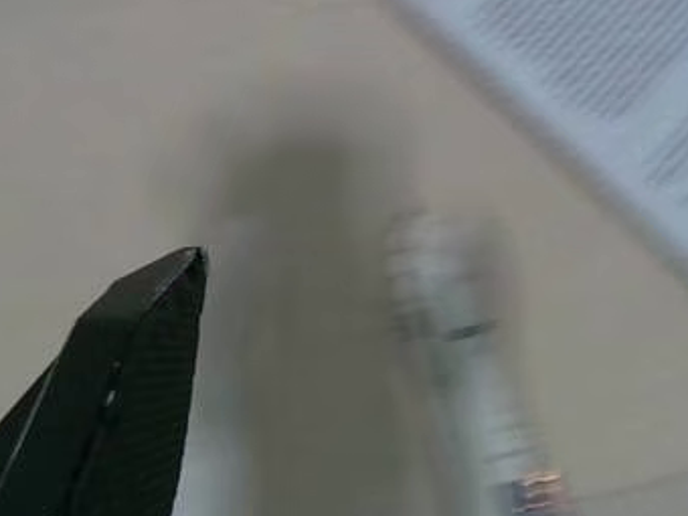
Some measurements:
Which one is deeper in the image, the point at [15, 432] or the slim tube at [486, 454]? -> The slim tube at [486, 454], I'd say.
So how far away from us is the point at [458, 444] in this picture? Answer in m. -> It's roughly 0.288 meters from the lens.
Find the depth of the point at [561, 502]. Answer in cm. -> About 28.9 centimeters.
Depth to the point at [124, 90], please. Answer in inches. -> Its depth is about 11.7 inches.
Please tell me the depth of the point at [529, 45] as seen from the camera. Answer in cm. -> It's 29.1 centimeters away.
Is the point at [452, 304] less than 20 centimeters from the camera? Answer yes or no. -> No.
